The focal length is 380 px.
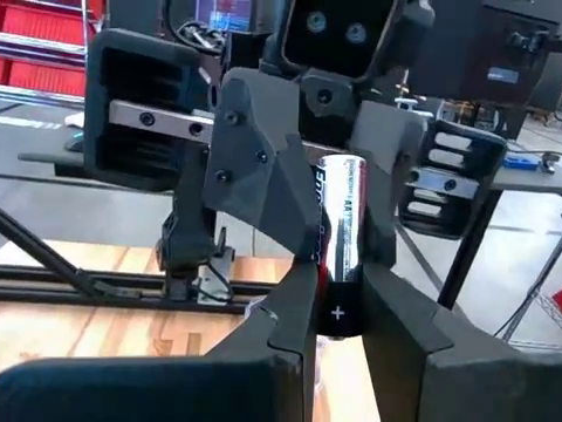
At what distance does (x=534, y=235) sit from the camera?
3008 millimetres

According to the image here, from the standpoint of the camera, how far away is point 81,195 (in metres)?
2.540

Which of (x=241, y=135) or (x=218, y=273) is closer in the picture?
(x=241, y=135)

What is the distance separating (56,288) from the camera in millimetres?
660

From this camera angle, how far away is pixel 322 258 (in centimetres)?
9.9

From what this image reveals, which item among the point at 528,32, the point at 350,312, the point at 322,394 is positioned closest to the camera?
the point at 350,312

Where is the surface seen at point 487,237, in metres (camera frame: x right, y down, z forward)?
(1.604, 0.205, 2.842)

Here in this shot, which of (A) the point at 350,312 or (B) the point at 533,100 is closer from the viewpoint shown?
(A) the point at 350,312

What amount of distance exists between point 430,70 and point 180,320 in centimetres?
92.5

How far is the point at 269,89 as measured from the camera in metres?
0.145

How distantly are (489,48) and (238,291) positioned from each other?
98.2 centimetres

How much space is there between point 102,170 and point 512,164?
1202mm

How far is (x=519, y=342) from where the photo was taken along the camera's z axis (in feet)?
5.347

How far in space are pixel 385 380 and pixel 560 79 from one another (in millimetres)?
1501

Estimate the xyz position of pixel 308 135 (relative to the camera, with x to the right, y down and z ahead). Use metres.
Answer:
(0.013, -0.036, 0.181)

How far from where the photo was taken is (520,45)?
3.460 feet

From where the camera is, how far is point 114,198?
2.558 meters
